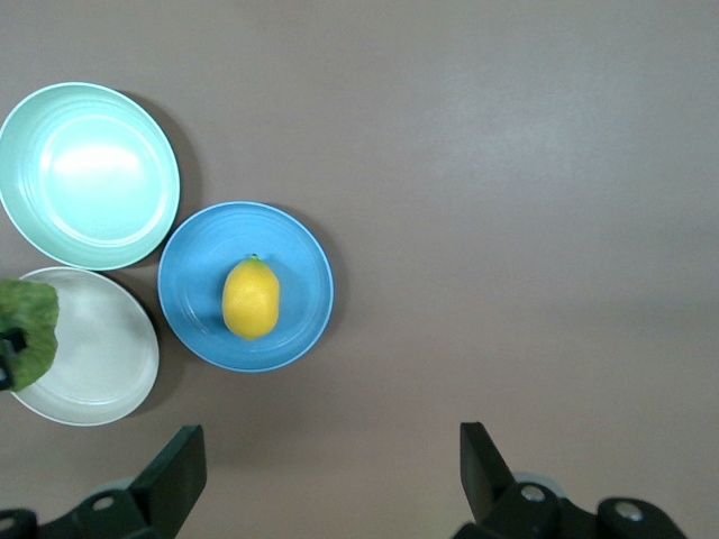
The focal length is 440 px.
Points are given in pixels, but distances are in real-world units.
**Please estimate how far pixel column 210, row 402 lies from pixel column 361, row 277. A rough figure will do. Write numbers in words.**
Twenty-five centimetres

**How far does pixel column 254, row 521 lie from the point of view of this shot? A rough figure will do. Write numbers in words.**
Fifty-eight centimetres

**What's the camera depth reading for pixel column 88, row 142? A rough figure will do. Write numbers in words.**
Forty-seven centimetres

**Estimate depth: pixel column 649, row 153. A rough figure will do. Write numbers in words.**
Forty-eight centimetres

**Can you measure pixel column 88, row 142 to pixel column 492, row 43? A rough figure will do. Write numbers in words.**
Forty-five centimetres

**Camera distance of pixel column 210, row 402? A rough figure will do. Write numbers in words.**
Fifty-four centimetres

